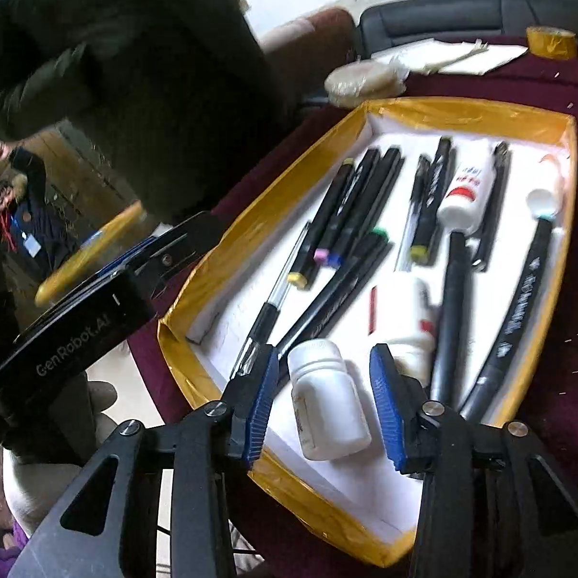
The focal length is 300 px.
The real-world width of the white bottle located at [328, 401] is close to 32 mm.
